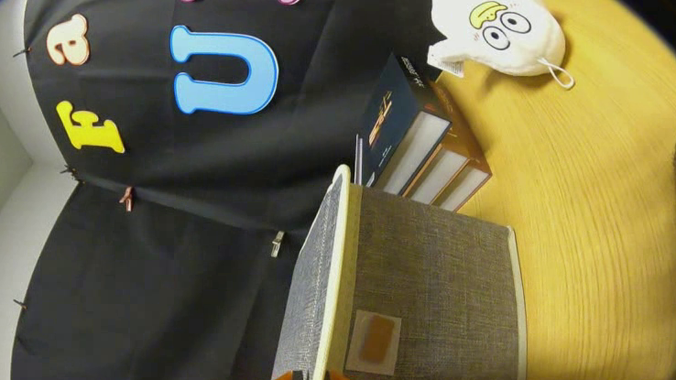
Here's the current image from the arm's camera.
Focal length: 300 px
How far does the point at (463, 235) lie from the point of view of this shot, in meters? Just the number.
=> 0.232
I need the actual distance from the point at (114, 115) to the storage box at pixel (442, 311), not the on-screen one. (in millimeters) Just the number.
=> 1101
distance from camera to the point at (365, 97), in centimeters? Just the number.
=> 70.5
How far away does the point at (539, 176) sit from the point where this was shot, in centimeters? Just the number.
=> 25.3
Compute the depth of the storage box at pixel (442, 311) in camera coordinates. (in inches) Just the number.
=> 7.0
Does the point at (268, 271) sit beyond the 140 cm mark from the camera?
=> No.
